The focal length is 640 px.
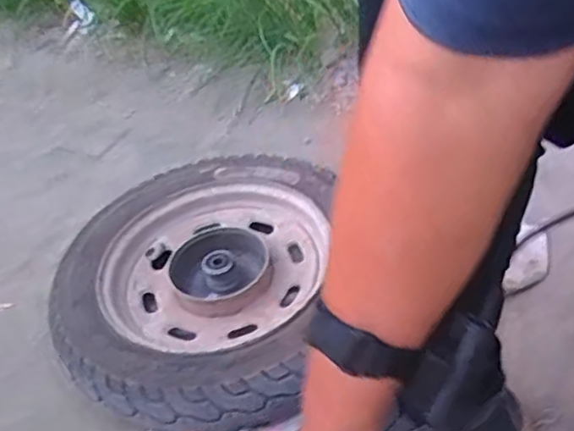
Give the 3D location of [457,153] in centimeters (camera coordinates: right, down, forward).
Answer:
(8.1, -2.8, 29.9)

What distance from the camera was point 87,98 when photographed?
1.252 metres

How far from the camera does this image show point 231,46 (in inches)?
44.98

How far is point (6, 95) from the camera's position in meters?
1.279

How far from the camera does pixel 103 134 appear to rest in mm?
1138

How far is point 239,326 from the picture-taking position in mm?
717

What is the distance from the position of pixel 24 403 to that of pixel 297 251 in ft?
1.183

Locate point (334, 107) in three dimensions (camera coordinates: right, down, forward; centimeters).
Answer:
(8.3, -16.5, 106.3)

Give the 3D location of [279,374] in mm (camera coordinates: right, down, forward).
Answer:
(-6, 159, 621)

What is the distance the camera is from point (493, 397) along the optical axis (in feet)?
1.865

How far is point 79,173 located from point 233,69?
0.301 meters

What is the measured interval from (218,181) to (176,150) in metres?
0.212

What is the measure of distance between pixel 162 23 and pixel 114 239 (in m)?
0.531

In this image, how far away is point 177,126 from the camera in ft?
3.632

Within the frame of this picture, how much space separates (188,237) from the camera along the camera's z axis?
2.758 feet

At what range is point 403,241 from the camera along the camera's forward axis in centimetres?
31.6

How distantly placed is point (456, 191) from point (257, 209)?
1.812 feet
